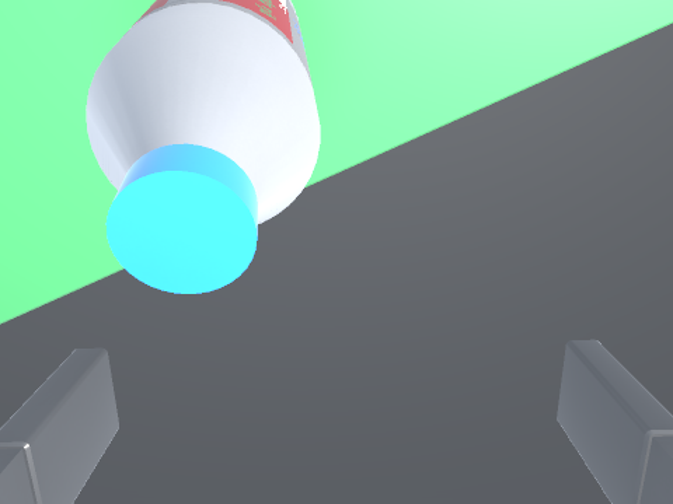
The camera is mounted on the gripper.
1. Give the depth of the bottle at (209,101) relative to the camera. [meters] Use a full sentence.
The bottle at (209,101) is at a depth of 0.13 meters.
2. Tell me the distance from the viewpoint to the spot at pixel (389,322). [meters] Use a full sentence.
The camera depth at the spot at pixel (389,322) is 1.28 meters.
3. What is the Euclidean distance between the bottle at (209,101) and the spot at pixel (504,259) in meters? Reply in plain English.
Straight-line distance, the bottle at (209,101) to the spot at pixel (504,259): 1.15 meters.
4. How far back from the lens is the spot at pixel (323,72) in meters? Use a full sentence.
The estimated depth of the spot at pixel (323,72) from the camera is 0.27 meters.
5. Can you measure the spot at pixel (389,322) to the spot at pixel (140,324) in meters? Use a full sentence.
The estimated distance from the spot at pixel (140,324) to the spot at pixel (389,322) is 0.56 meters.
6. Say which is nearer to the lens: the spot at pixel (504,259) or the spot at pixel (389,2). Use a full sentence.
Between the spot at pixel (389,2) and the spot at pixel (504,259), the nearer to the camera turns out to be the spot at pixel (389,2).
7. How far does the spot at pixel (497,308) lie from the point of view of this shot in meters? Use a full sentence.
From where the picture was taken, the spot at pixel (497,308) is about 1.29 meters away.
8. What's the 3D distance the spot at pixel (497,308) to the spot at pixel (323,72) in meters? Use a full sentence.
The actual distance between the spot at pixel (497,308) and the spot at pixel (323,72) is close to 1.11 meters.
